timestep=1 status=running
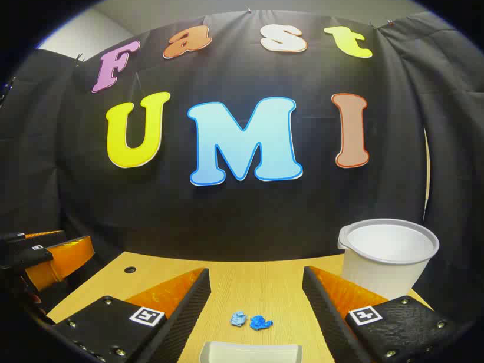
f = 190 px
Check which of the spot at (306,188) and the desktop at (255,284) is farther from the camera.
spot at (306,188)
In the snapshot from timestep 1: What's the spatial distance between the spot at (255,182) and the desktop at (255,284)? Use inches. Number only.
11.0
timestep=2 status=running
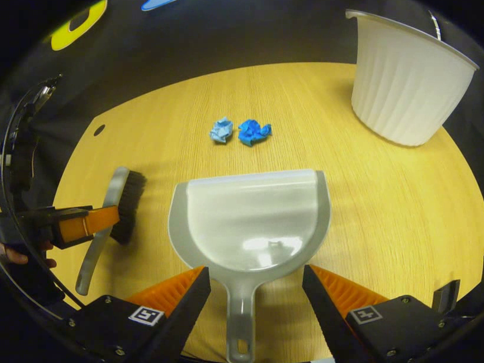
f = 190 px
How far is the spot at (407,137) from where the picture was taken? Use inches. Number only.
7.3
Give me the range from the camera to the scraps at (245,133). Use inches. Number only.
9.5
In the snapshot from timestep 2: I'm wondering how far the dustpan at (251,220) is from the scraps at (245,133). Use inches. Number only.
4.9
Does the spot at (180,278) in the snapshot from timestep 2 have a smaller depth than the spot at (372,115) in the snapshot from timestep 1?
Yes
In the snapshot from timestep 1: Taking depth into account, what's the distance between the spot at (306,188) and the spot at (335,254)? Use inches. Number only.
9.7
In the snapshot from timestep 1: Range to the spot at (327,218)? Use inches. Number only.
18.3
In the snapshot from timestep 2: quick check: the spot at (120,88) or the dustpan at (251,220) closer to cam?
dustpan at (251,220)
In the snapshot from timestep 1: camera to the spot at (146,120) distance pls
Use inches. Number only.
18.4
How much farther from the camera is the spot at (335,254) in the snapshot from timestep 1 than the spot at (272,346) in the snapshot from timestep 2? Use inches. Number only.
14.4
